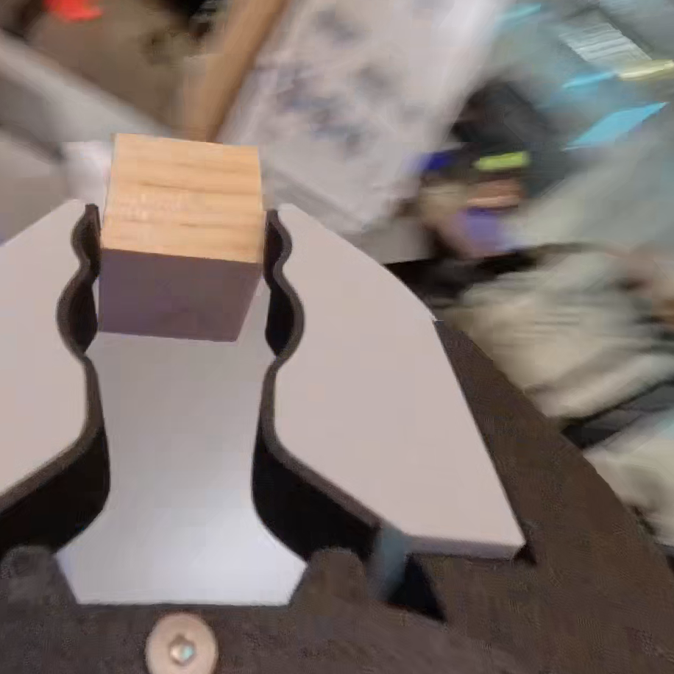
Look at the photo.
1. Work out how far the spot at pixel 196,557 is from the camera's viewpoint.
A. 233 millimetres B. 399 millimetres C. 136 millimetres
B
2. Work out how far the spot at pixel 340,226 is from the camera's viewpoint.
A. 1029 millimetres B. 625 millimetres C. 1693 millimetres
B
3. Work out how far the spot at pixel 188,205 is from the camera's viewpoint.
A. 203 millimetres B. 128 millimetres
B
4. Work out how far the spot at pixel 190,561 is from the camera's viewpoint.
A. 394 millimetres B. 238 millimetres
A
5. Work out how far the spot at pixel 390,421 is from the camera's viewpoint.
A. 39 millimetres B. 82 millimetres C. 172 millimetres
B
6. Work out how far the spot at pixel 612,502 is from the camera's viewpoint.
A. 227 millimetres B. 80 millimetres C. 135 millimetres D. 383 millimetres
B
